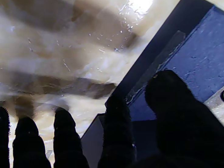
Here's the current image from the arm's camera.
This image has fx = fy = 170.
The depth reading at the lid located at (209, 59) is 0.165 m.
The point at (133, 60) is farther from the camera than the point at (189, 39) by 0.029 m.
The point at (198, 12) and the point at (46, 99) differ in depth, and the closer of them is the point at (198, 12).
